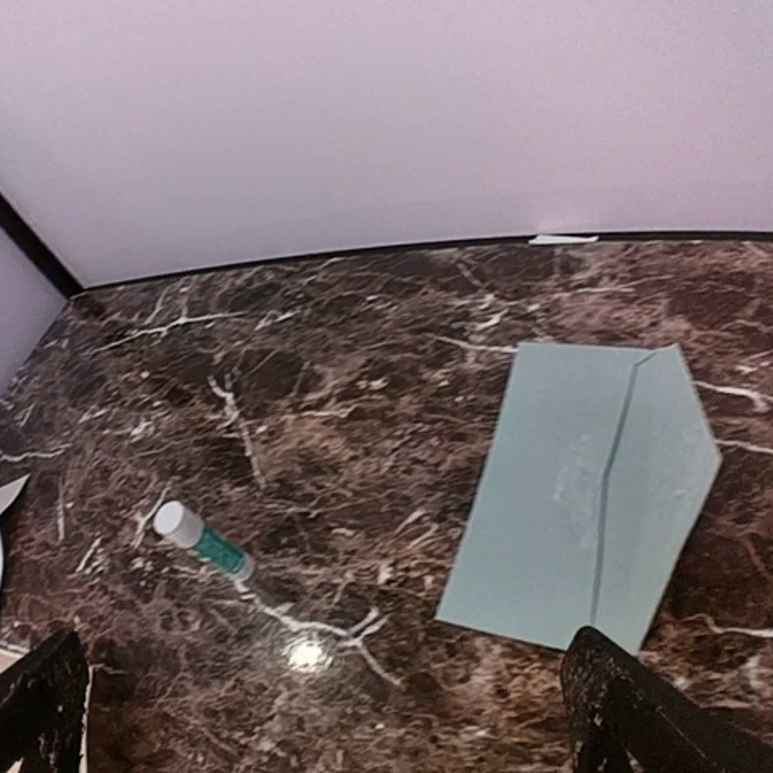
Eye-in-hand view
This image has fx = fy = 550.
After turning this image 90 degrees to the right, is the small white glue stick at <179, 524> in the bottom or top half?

top

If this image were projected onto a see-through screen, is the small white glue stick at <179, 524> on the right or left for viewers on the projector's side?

left

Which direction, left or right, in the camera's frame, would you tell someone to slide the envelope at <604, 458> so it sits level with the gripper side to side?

left

